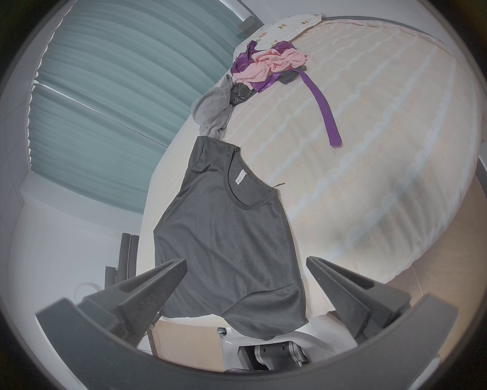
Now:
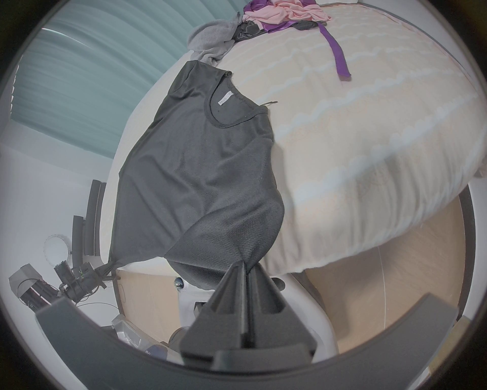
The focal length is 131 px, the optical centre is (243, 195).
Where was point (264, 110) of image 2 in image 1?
[276, 194]
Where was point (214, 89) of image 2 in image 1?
[228, 165]
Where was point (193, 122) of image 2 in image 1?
[218, 199]
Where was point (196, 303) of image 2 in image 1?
[240, 347]
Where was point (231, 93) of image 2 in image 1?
[245, 172]
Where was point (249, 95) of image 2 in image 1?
[260, 175]
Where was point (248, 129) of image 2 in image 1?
[266, 213]
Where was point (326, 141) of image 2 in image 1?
[327, 219]
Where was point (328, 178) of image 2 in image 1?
[332, 250]
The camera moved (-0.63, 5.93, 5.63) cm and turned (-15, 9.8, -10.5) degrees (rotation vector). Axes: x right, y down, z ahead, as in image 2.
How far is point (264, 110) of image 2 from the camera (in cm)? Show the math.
In image 1: (276, 194)
Lens distortion: too large to triangulate
Depth ≈ 15.3 cm
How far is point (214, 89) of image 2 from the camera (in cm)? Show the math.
In image 1: (228, 165)
Lens distortion: too large to triangulate
Depth ≈ 21.8 cm
